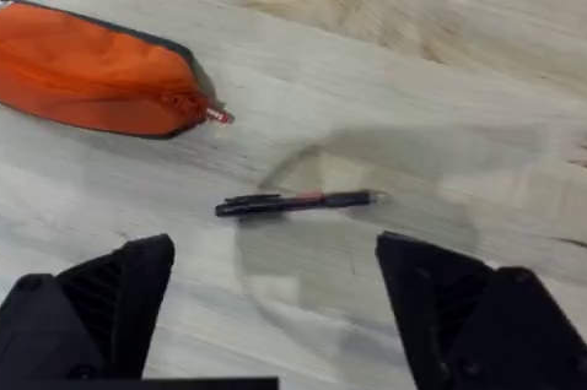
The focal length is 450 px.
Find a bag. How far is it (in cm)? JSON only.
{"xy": [47, 66], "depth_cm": 29.7}
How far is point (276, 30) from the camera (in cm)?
36.0
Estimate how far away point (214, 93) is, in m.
0.372
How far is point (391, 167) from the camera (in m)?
0.365
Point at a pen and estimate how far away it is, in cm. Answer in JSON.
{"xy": [297, 202], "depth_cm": 36.8}
